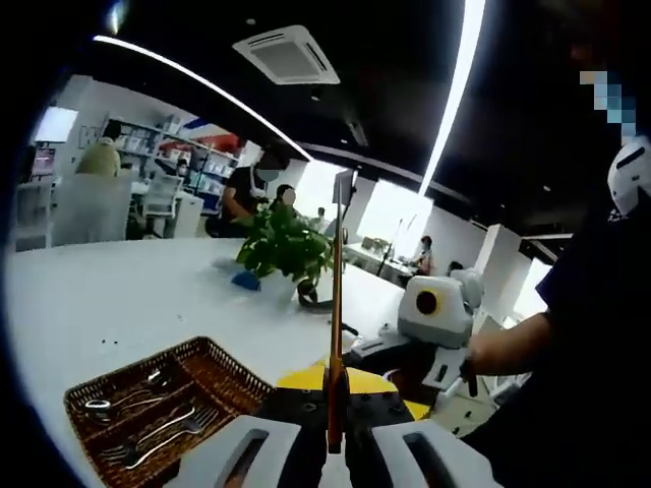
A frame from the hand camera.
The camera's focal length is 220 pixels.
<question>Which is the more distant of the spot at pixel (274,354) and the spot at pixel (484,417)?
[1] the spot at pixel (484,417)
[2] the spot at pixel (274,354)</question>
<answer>[1]</answer>
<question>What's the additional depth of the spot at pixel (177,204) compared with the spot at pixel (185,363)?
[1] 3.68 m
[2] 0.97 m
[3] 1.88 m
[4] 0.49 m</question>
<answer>[3]</answer>
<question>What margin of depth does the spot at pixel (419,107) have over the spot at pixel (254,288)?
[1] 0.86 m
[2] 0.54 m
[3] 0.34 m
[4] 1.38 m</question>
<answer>[4]</answer>
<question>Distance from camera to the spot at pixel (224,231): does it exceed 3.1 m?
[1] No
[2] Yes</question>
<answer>[1]</answer>
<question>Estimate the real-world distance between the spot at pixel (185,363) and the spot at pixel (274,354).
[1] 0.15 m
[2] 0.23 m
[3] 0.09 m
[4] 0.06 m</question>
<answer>[2]</answer>
